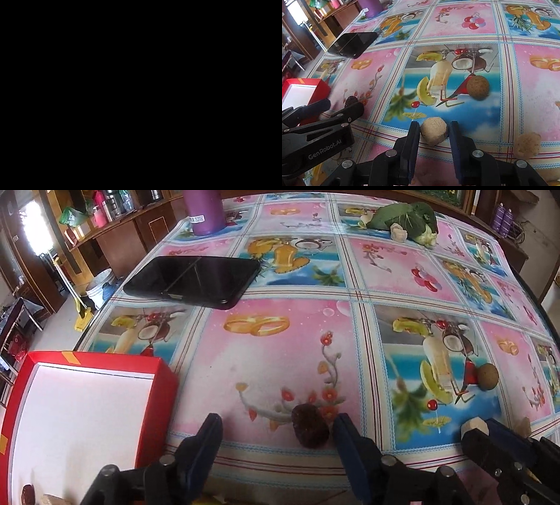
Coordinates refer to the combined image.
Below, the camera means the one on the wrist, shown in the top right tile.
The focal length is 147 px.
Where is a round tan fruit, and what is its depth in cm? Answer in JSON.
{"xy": [434, 130], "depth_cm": 11.6}
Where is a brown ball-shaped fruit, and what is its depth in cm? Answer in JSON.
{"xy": [478, 83], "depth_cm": 12.6}
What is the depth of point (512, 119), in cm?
11.7
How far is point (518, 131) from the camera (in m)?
0.11
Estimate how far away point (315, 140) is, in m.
0.08
